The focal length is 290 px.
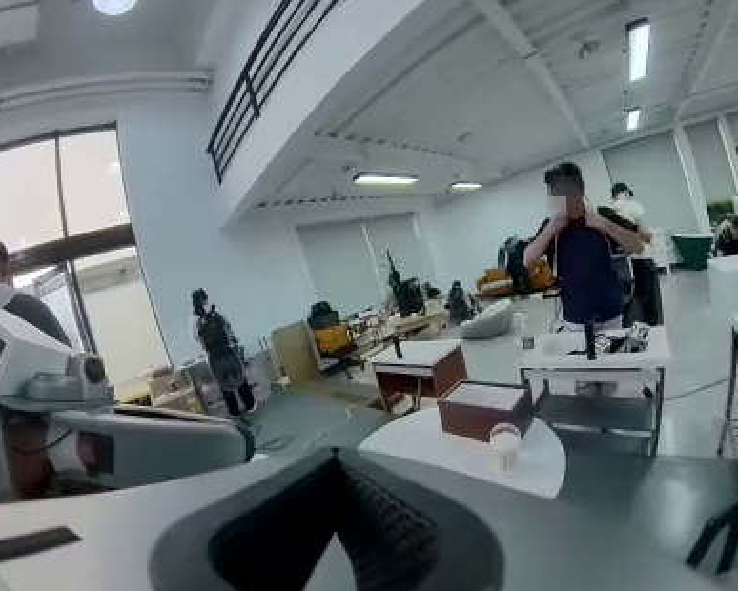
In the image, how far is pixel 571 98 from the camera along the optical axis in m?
2.88

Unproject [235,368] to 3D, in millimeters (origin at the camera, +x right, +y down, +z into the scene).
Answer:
(-1579, 870, 3132)

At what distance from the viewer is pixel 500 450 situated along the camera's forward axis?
19.40 inches

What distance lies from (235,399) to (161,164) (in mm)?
3398

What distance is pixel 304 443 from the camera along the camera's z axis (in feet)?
6.96

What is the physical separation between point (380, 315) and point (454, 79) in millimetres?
4136

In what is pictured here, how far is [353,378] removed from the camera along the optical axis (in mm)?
4042

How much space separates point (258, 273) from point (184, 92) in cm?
323.6

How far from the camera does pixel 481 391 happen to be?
0.71 m

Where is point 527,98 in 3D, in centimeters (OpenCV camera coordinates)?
(187.1, -229.3, 282.7)

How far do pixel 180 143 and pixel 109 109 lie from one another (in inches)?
48.00

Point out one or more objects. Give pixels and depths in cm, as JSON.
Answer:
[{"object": "container", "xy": [504, 447], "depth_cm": 49.0}]

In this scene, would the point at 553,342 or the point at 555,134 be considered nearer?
the point at 553,342

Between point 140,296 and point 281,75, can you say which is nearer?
point 281,75

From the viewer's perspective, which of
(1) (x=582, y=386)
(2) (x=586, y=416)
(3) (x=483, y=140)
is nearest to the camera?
(2) (x=586, y=416)

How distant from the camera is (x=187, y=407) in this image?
8.717 ft

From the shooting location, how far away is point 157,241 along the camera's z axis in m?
3.22

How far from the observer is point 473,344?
162.09 inches
